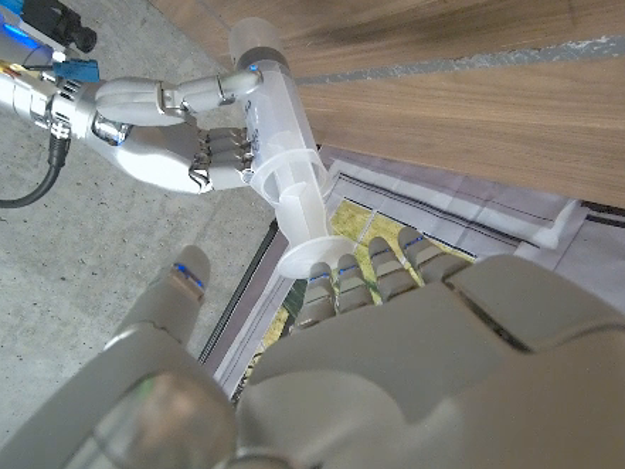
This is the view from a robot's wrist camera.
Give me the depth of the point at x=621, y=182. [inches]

Around 13.3 inches.

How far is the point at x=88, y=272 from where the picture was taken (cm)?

81.4 centimeters.

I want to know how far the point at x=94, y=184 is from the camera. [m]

The camera is 0.770 meters from the point at x=94, y=184.

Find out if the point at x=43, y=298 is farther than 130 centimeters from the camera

nope

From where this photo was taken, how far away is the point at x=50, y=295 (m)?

About 0.788 meters.

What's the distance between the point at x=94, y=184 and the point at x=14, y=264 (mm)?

Somewhere around 212 millimeters.

